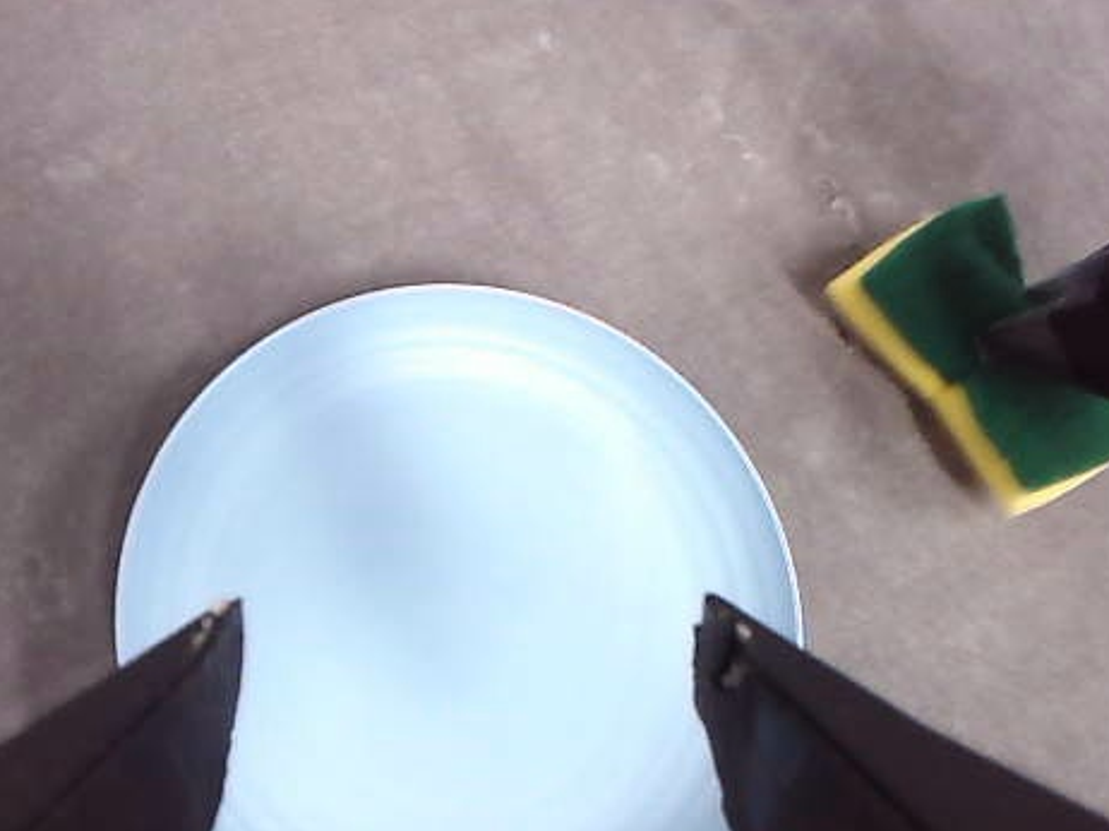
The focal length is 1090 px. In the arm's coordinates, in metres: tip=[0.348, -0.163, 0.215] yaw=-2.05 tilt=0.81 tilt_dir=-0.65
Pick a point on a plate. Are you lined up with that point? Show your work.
Plate: pixel (454, 558)
Going straight down, the gripper lands at: (349, 801)
Offset right in the picture: about 0.029 m
Offset up in the picture: about 0.072 m
Picture right, in the arm's axes = (cos(yaw), sin(yaw)) = (cos(-2.05), sin(-2.05)) = (-0.461, -0.887)
Picture up, in the arm's axes = (-sin(yaw), cos(yaw)) = (0.887, -0.461)
Move = offset right * picture right + offset up * picture up = 0.029 * (-0.461, -0.887) + 0.072 * (0.887, -0.461) = (0.050, -0.059) m
Goal = tip + move = (0.348, -0.163) + (0.050, -0.059) = (0.398, -0.222) m
Length of the move = sqrt(0.050^2 + (-0.059)^2) = 0.077 m
Lined up (within 0.02 m)? 0.077 >= 0.02, so no
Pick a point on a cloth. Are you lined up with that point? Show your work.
Cloth: pixel (968, 330)
Going straight down, the gripper lands at: (349, 801)
Offset right in the picture: about 0.207 m
Offset up in the picture: about 0.157 m
Picture right, in the arm's axes = (cos(yaw), sin(yaw)) = (cos(-2.05), sin(-2.05)) = (-0.461, -0.887)
Picture up, in the arm's axes = (-sin(yaw), cos(yaw)) = (0.887, -0.461)
Move = offset right * picture right + offset up * picture up = 0.207 * (-0.461, -0.887) + 0.157 * (0.887, -0.461) = (0.044, -0.256) m
Goal = tip + move = (0.348, -0.163) + (0.044, -0.256) = (0.392, -0.419) m
Length of the move = sqrt(0.044^2 + (-0.256)^2) = 0.260 m
Lined up (within 0.02 m)? 0.260 >= 0.02, so no
